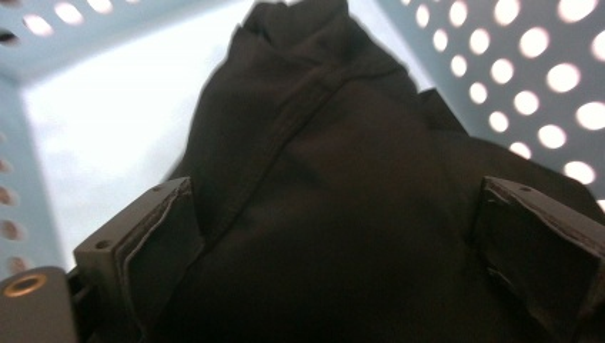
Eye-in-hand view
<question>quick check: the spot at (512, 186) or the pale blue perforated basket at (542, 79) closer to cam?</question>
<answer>The spot at (512, 186).</answer>
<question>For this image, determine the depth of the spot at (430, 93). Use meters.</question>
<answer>0.146 m.</answer>
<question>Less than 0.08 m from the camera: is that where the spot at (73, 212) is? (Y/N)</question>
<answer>N.</answer>
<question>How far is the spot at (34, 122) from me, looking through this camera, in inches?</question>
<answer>5.9 in.</answer>
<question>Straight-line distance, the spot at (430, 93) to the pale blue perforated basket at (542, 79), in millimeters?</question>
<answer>47 mm.</answer>
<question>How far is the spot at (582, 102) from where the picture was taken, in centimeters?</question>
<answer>9.6 cm.</answer>
